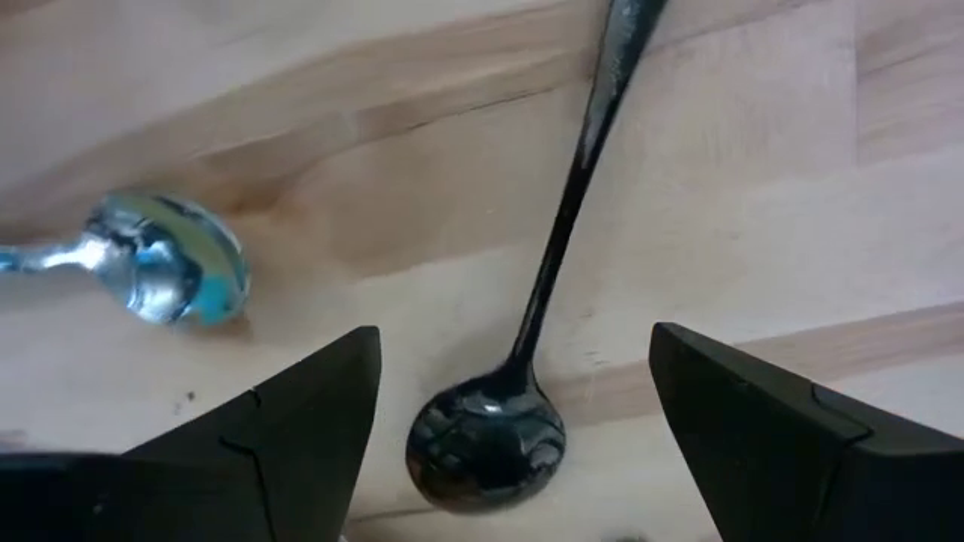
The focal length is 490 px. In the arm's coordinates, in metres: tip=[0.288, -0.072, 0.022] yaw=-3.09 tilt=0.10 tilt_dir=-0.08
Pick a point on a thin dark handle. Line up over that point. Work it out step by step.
Thin dark handle: at (630, 23)
Where the gripper would land: (528, 292)
Error right in the picture: about 0.022 m
Error up in the picture: about 0.070 m
Picture right, in the arm's axes = (cos(yaw), sin(yaw)) = (cos(-3.09), sin(-3.09)) = (-0.999, -0.052)
Picture up, in the arm's axes = (-sin(yaw), cos(yaw)) = (0.052, -0.999)
Move = error right * picture right + error up * picture up = 0.022 * (-0.999, -0.052) + 0.070 * (0.052, -0.999) = (-0.018, -0.071) m
New position = tip + move = (0.288, -0.072) + (-0.018, -0.071) = (0.270, -0.143) m
Distance to move = sqrt((-0.018)^2 + (-0.071)^2) = 0.073 m
Lined up before the move (within 0.02 m)? 0.073 >= 0.02, so no
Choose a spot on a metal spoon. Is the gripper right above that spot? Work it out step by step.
Metal spoon: at (155, 246)
Where the gripper would land: (528, 292)
Error right in the picture: about -0.093 m
Error up in the picture: about 0.018 m
Picture right, in the arm's axes = (cos(yaw), sin(yaw)) = (cos(-3.09), sin(-3.09)) = (-0.999, -0.052)
Picture up, in the arm's axes = (-sin(yaw), cos(yaw)) = (0.052, -0.999)
Move = error right * picture right + error up * picture up = -0.093 * (-0.999, -0.052) + 0.018 * (0.052, -0.999) = (0.094, -0.013) m
New position = tip + move = (0.288, -0.072) + (0.094, -0.013) = (0.382, -0.085) m
Distance to move = sqrt(0.094^2 + (-0.013)^2) = 0.095 m
Lined up (within 0.02 m)? 0.095 >= 0.02, so no
